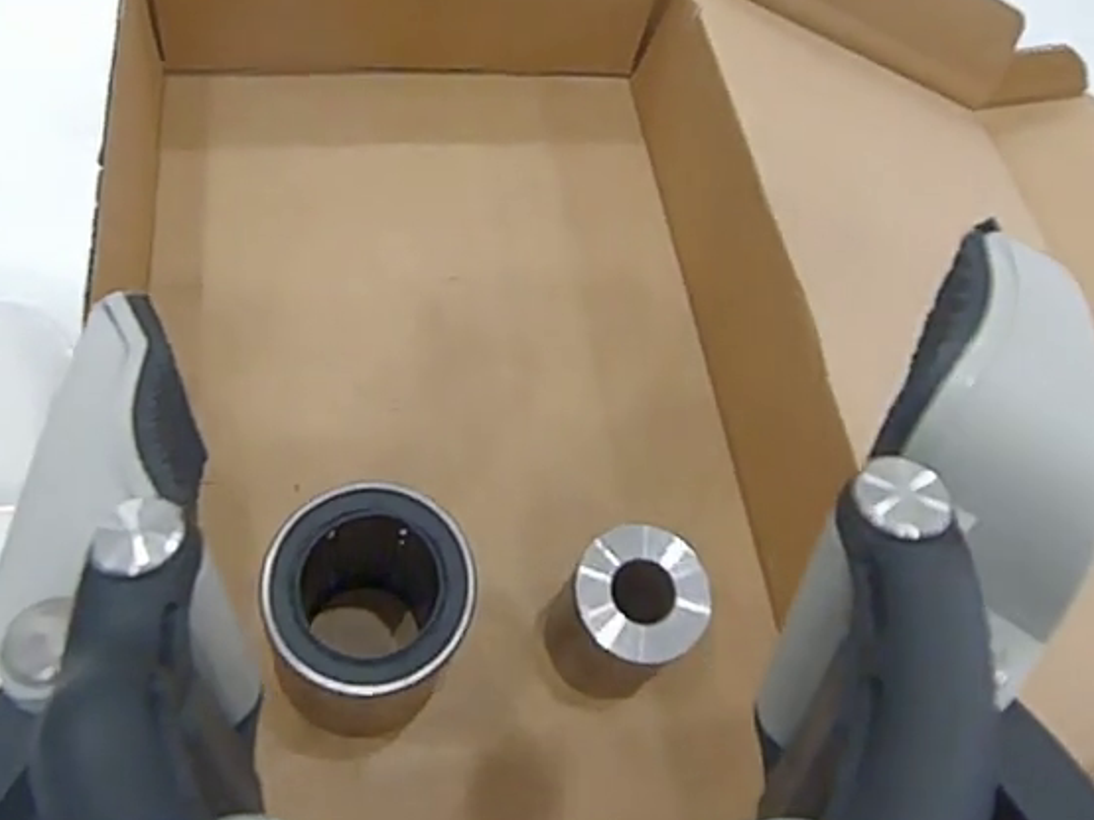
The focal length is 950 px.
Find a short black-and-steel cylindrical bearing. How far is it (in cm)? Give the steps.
Location: (369, 548)
Edges: (271, 547), (450, 659)
Size in the image = sqrt((450 - 271)^2 + (659 - 547)^2) = 211 px
Real size ≈ 5.1 cm
Depth = focal length * real size / size in the image = 950 * 5.1 / 211 = 23.0 cm
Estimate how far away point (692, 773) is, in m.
0.283
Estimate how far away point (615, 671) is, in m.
0.262
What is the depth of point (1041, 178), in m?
0.473
